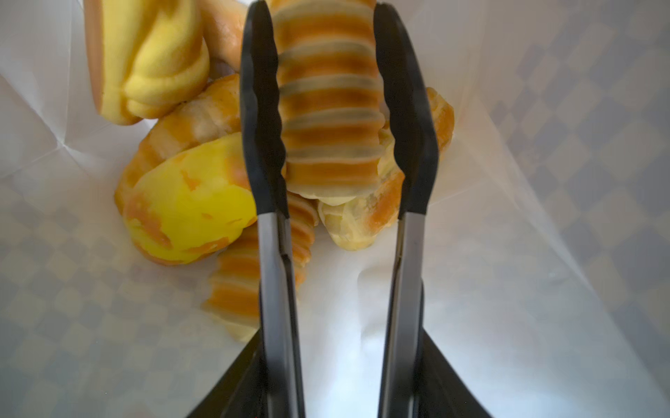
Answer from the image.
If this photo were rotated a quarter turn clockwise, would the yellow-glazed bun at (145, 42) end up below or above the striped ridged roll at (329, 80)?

above

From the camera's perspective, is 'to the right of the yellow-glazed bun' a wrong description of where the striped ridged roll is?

no

